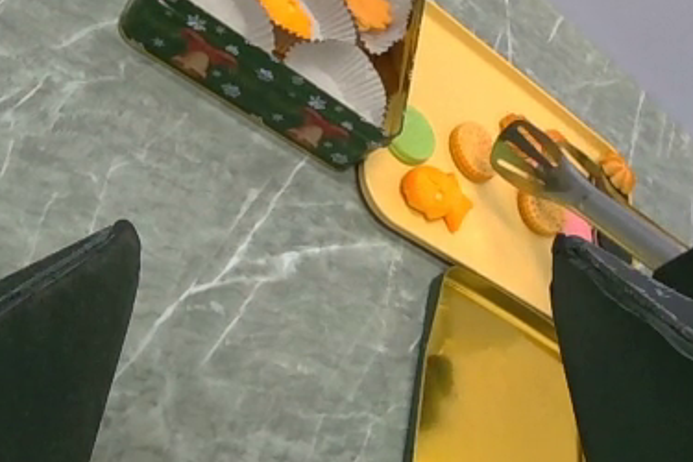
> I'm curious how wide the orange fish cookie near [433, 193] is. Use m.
Around 0.036m.
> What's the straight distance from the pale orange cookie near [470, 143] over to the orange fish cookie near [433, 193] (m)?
Around 0.076m.
